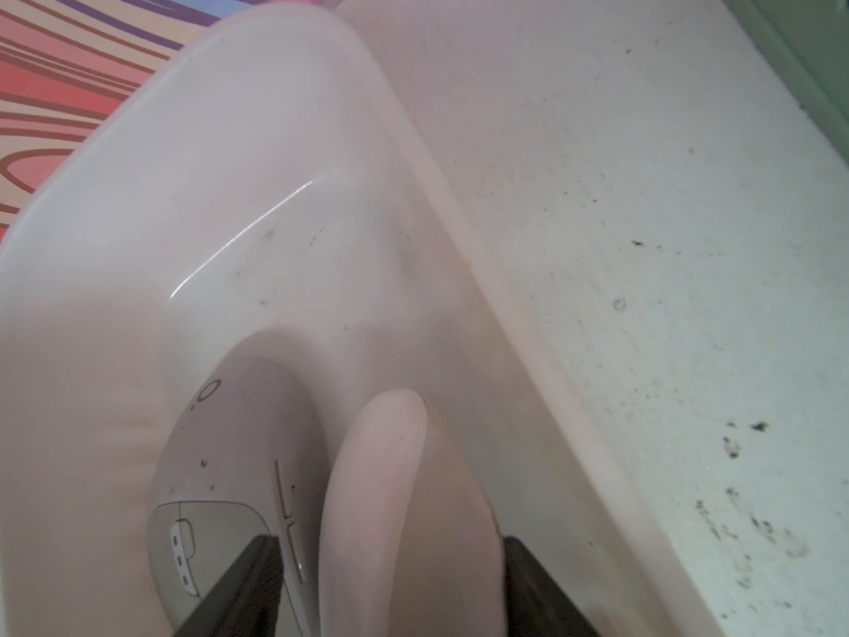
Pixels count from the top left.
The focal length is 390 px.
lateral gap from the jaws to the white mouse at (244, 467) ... 4.1 centimeters left
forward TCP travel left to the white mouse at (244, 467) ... 2.4 centimeters
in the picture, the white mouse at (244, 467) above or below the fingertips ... above
